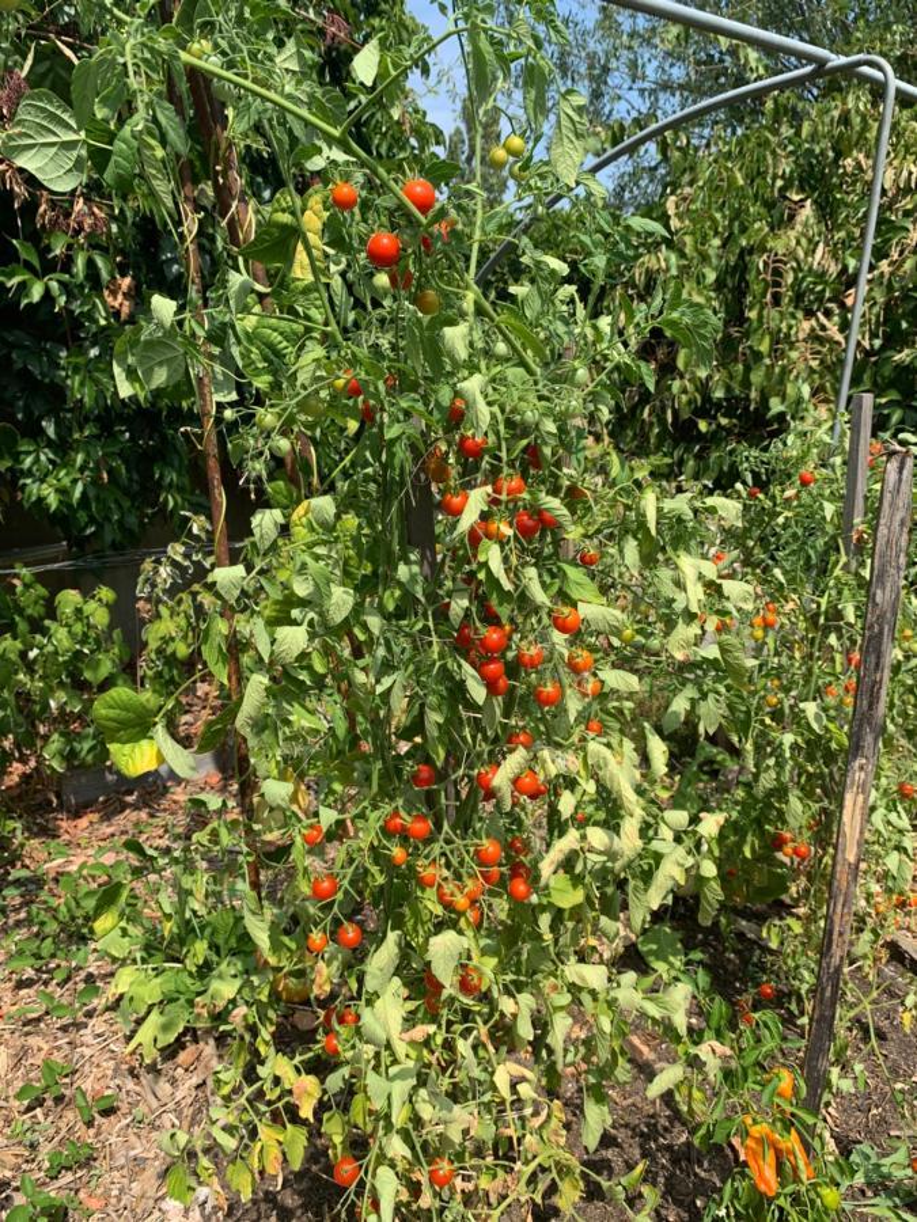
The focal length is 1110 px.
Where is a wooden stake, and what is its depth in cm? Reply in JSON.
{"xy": [856, 474], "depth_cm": 180.4}
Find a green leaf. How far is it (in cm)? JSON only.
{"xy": [569, 136], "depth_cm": 109.8}
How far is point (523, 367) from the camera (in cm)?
125.6
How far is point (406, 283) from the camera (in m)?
1.145
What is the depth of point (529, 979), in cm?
141.3
